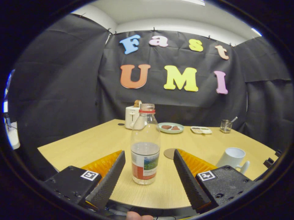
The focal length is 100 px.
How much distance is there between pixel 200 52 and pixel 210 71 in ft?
1.10

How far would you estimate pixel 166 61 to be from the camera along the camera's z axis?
3.100 feet

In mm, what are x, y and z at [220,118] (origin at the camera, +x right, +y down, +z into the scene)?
(773, 93, 853)

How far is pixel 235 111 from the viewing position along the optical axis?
829 millimetres

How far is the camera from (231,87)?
0.84 metres

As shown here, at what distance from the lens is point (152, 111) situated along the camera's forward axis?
0.601ft

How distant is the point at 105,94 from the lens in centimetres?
97.9

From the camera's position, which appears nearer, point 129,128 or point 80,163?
point 80,163

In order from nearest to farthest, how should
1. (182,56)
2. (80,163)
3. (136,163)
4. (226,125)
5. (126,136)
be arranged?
(136,163), (80,163), (126,136), (226,125), (182,56)

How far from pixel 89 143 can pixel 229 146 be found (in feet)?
2.26

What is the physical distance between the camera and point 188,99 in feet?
2.90

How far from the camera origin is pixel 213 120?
0.86 meters

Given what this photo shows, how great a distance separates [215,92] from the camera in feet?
2.82

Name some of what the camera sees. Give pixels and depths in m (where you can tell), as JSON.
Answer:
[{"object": "round brown coaster", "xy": [169, 153], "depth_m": 0.338}, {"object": "wooden table", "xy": [91, 143], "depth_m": 0.380}, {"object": "clear plastic bottle", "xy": [145, 146]}, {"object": "pale green plate", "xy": [170, 128]}, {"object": "glass cup", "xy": [225, 125]}, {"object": "white toaster", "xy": [132, 116], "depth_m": 0.638}]

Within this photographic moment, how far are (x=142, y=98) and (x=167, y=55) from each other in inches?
25.28

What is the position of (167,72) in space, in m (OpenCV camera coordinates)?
(0.204, -0.433, 0.929)

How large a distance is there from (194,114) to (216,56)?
0.96 meters

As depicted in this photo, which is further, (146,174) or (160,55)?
(160,55)
